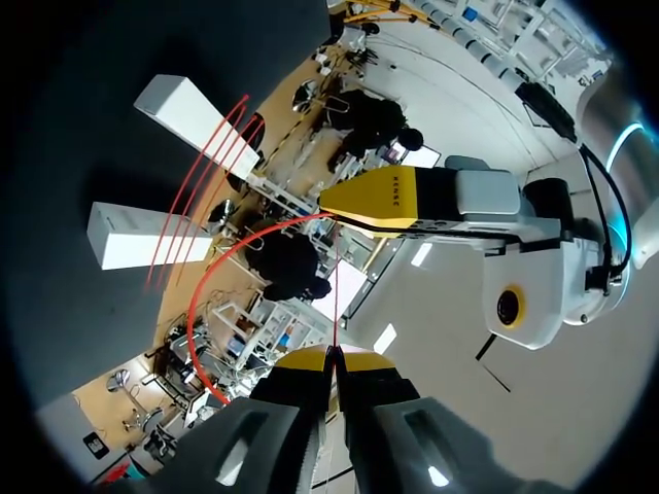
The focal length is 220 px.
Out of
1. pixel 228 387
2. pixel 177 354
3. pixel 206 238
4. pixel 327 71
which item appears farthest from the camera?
pixel 228 387

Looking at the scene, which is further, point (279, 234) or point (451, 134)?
point (451, 134)

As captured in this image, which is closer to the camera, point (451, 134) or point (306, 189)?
point (451, 134)

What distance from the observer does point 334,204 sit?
10.5 centimetres

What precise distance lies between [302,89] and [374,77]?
140.9cm

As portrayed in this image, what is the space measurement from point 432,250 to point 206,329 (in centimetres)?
424.3

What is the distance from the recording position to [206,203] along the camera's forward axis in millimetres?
1512

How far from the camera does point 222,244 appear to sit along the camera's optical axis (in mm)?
2082

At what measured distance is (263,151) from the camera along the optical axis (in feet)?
5.860

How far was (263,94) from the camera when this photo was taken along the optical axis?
0.398 metres

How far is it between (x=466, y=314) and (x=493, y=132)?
2243 mm

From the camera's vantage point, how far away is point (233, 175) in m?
0.772

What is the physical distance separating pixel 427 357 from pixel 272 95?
120.53 inches

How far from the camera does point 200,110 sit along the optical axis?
208mm

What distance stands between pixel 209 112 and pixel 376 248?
223.99 inches

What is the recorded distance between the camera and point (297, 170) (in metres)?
2.721

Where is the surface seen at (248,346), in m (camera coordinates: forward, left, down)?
(2.828, 1.282, 1.404)

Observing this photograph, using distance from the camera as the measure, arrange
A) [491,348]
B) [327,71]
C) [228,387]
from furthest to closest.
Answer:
[228,387]
[327,71]
[491,348]

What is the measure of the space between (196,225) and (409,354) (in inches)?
115.35

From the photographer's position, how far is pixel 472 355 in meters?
1.533

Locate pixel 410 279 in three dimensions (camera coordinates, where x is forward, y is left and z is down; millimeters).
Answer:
(4350, -1582, 579)

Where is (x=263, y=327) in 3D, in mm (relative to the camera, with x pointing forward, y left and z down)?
(3208, 1156, 1221)

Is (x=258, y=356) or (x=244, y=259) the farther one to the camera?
(x=258, y=356)
